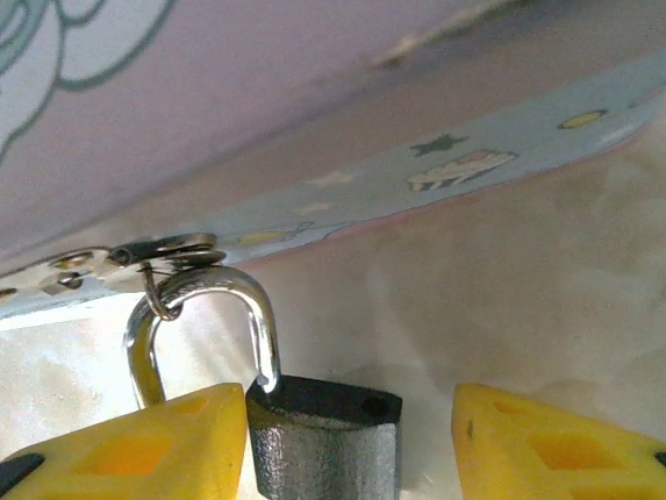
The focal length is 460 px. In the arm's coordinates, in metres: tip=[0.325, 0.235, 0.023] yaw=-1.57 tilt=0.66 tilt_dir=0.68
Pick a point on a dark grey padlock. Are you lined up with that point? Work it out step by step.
Dark grey padlock: at (322, 444)
Going straight down, the gripper lands at: (349, 406)
Gap right in the image ≈ -0.003 m
Gap up in the image ≈ -0.006 m
Image right, in the arm's axes = (cos(yaw), sin(yaw)) = (cos(-1.57), sin(-1.57)) = (0.001, -1.000)
Image up, in the arm's axes = (-sin(yaw), cos(yaw)) = (1.000, 0.001)
Move = gap right · image right + gap up · image up = -0.003 · (0.001, -1.000) + (-0.006) · (1.000, 0.001) = (-0.006, 0.003) m
Goal = tip + move = (0.325, 0.235) + (-0.006, 0.003) = (0.319, 0.238) m
Distance to move = √((-0.006)² + 0.003²) = 0.007 m
Lined up (within 0.02 m)? 0.007 < 0.02, so yes
